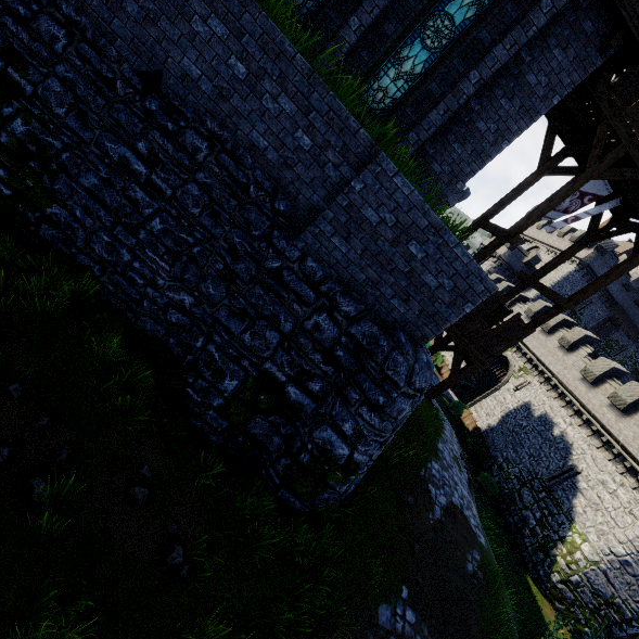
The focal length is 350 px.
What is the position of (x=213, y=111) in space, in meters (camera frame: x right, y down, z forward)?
(-1.84, -3.58, 5.88)

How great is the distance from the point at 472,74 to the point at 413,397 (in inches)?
323

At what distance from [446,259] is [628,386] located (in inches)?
968

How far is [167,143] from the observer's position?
19.7 feet

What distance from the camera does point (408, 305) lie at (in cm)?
707

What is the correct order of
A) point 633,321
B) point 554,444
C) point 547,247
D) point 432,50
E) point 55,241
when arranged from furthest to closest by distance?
point 547,247 > point 633,321 > point 554,444 > point 432,50 > point 55,241

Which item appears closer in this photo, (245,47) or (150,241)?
(245,47)

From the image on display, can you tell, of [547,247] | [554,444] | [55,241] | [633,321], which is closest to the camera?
[55,241]

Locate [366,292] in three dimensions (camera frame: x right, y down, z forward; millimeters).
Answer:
(922, -549, 7002)

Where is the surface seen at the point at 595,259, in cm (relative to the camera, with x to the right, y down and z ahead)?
(3370, -735, 4352)

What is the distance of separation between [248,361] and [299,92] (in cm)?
505

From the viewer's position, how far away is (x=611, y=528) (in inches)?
769

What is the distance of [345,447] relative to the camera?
741cm

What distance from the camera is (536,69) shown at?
910 cm

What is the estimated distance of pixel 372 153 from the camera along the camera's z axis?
6.02m

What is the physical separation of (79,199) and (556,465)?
2941 cm

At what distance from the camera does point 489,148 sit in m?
9.91

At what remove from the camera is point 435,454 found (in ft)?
40.0

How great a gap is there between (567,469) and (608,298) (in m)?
33.4

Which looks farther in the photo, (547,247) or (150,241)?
(547,247)

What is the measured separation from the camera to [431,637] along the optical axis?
26.6ft

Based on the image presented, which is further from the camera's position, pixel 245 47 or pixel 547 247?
pixel 547 247

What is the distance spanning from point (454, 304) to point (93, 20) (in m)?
7.90
